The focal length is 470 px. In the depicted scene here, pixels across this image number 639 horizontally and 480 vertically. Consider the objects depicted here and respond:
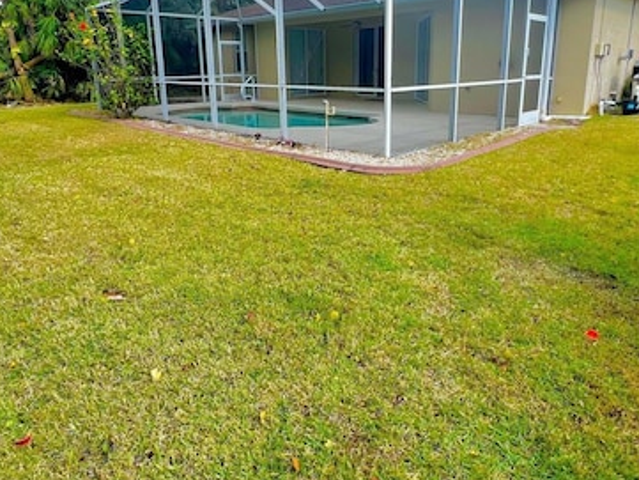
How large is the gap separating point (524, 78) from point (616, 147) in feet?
7.06

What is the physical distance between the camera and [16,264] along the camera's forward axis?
3453 millimetres

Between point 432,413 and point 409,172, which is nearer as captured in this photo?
point 432,413

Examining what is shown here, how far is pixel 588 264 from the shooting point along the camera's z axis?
10.8 feet

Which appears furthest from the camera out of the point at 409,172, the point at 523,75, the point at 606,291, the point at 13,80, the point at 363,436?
the point at 13,80

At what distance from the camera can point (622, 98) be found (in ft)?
36.1

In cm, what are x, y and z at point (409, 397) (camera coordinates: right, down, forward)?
(40, 67, 217)

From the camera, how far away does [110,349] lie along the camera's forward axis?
252 cm

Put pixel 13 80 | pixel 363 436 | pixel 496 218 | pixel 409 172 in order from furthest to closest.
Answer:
pixel 13 80 > pixel 409 172 > pixel 496 218 > pixel 363 436

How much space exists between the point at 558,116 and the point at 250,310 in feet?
31.6

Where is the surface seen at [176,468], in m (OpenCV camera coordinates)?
(-0.52, 0.82, 1.88)

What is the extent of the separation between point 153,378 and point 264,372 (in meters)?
0.52

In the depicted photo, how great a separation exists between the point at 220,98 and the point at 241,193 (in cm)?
949

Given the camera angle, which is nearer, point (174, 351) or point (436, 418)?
point (436, 418)

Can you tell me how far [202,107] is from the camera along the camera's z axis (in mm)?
12679

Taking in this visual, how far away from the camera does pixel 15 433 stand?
80.4 inches

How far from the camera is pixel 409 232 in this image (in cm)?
384

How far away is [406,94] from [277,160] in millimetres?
7258

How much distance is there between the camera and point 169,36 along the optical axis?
11.2 metres

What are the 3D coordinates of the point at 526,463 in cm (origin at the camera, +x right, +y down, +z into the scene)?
(77, 81, 186)

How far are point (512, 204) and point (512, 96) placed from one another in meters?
5.23

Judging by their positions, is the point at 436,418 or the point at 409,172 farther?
the point at 409,172

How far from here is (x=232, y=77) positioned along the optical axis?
12616mm
